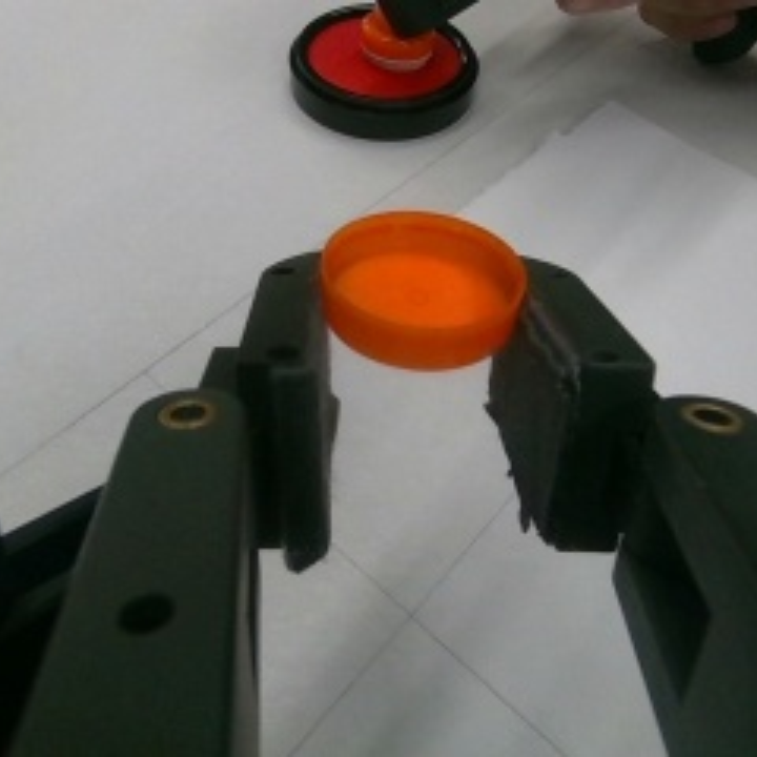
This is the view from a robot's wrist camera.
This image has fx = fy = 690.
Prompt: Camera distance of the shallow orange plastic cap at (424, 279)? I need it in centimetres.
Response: roughly 11.7 centimetres

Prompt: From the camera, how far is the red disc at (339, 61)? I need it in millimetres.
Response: roughly 245 millimetres

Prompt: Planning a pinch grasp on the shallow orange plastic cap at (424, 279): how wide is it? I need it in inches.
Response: roughly 1.2 inches

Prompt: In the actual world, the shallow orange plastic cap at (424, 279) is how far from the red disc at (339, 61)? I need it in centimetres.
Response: roughly 16.2 centimetres

